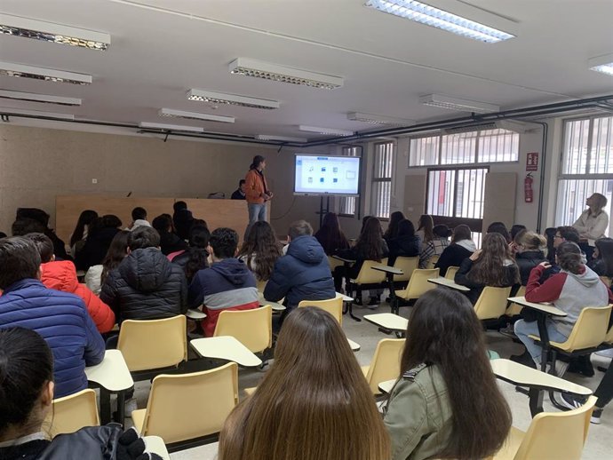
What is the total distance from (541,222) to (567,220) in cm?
33

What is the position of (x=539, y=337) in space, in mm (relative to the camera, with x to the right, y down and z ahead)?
(1862, 855, 3492)

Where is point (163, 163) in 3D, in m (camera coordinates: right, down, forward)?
(-3.30, -1.52, 10.05)

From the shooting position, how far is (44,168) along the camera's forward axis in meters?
8.97

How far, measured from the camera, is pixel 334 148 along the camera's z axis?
11148mm

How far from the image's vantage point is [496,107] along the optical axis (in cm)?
616

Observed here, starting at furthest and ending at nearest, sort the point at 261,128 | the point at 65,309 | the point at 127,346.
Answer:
1. the point at 261,128
2. the point at 127,346
3. the point at 65,309

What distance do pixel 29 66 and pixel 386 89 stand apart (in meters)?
4.07

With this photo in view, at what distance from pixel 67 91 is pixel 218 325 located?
5054 millimetres

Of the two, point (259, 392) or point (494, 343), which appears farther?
point (494, 343)

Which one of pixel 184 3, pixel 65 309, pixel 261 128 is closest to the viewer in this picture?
pixel 65 309

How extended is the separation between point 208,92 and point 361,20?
3.06m

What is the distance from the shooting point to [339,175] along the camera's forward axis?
902 centimetres

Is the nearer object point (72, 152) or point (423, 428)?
point (423, 428)

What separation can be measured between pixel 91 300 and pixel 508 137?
6.64 meters

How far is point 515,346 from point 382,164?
599cm

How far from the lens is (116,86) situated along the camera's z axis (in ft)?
18.9

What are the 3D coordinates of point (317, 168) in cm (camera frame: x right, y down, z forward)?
(23, -125, 889)

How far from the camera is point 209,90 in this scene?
574 centimetres

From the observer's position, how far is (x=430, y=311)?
1.52 meters

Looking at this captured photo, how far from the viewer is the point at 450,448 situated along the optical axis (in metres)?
1.41

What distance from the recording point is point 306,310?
4.04 ft

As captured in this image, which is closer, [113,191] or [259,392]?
[259,392]
